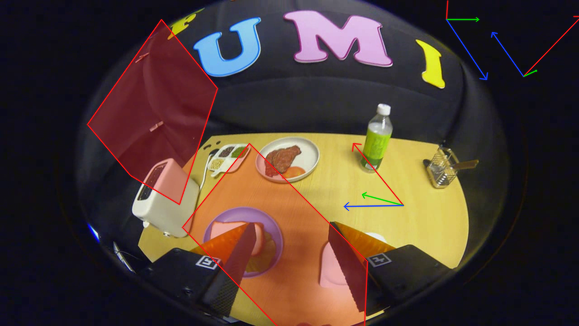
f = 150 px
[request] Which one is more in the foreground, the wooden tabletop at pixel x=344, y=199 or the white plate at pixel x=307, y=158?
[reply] The wooden tabletop.
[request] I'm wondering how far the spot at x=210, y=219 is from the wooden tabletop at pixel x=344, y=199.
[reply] 0.360 m.
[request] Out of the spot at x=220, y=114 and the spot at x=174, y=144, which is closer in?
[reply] The spot at x=220, y=114.
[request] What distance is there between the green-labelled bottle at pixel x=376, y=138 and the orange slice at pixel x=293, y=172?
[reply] 0.250 m.
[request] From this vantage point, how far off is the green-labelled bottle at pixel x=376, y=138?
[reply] 0.308 m.
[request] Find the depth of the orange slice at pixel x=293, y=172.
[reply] 0.425 m.
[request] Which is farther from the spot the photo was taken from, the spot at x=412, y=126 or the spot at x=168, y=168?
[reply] The spot at x=412, y=126.
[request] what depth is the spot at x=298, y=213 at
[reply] 0.335 m.
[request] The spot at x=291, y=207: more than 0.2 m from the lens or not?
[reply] Yes.
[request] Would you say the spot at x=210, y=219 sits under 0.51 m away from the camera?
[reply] Yes.
